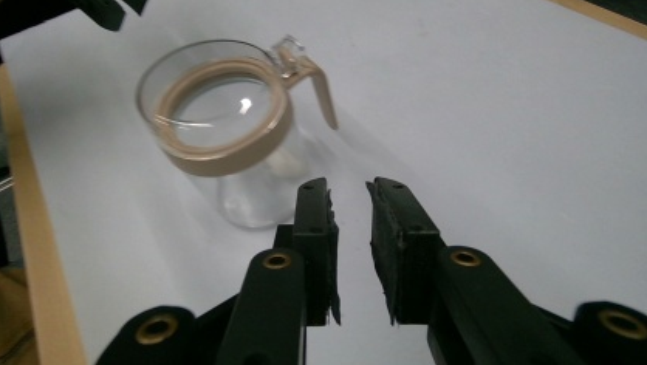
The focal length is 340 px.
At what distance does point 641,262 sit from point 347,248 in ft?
0.596

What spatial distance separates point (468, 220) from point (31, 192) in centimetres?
36.4

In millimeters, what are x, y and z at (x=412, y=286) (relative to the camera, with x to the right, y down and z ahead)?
(20, 24, 76)

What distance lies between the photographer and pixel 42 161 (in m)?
0.310

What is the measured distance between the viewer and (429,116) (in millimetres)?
285

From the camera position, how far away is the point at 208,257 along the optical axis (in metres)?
0.243

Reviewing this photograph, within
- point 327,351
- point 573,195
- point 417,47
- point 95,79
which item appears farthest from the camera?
point 95,79

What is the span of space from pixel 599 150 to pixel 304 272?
0.919ft

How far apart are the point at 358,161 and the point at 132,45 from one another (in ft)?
1.029

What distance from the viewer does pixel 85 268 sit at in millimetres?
249

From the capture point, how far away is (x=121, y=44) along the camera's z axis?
394mm

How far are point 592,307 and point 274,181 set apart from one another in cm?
21.1

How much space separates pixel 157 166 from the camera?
29.2 centimetres

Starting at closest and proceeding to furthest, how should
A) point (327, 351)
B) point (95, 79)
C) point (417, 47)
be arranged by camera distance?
point (327, 351) → point (417, 47) → point (95, 79)

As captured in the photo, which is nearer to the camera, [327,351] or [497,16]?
[327,351]

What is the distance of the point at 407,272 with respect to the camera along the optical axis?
0.075 m

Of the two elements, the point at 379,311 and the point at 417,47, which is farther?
the point at 417,47

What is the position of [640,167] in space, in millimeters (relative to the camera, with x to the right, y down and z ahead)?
(225, -10, 240)

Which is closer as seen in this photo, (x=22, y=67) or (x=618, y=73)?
(x=618, y=73)

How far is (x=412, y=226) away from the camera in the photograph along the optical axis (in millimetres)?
76

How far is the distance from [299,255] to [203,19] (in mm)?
414

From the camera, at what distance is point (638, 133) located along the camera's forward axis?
25.4cm

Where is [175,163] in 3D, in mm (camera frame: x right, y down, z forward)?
(-81, -11, 182)
